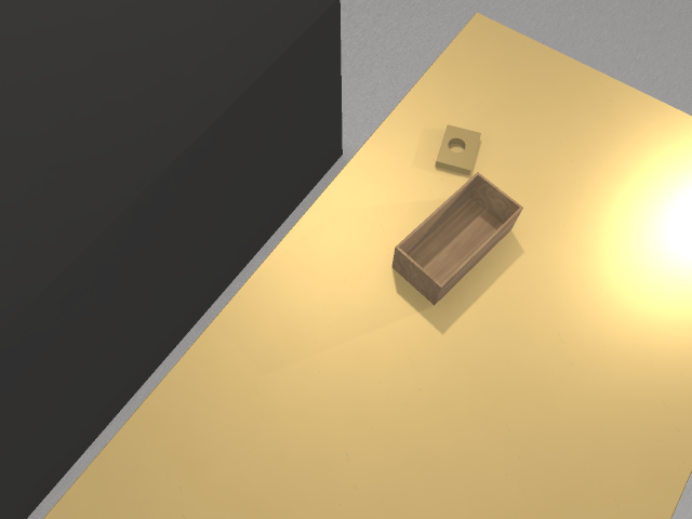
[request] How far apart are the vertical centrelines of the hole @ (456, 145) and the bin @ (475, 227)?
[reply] Roughly 199 millimetres.
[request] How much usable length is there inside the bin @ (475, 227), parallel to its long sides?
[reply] Roughly 188 millimetres.
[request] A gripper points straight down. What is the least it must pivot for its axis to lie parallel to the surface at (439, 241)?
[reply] Roughly 90°.
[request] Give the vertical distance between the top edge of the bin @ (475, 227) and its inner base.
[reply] Roughly 72 millimetres.
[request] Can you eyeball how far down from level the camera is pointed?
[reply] Roughly 65°.
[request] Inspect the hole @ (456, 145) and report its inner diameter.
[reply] Roughly 32 millimetres.
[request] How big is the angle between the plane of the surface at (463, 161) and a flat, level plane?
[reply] Roughly 1°.
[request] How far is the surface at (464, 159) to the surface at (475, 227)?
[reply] Roughly 131 millimetres.
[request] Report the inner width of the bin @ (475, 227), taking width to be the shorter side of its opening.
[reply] Roughly 87 millimetres.
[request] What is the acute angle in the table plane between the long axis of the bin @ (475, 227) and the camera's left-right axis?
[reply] Roughly 44°.
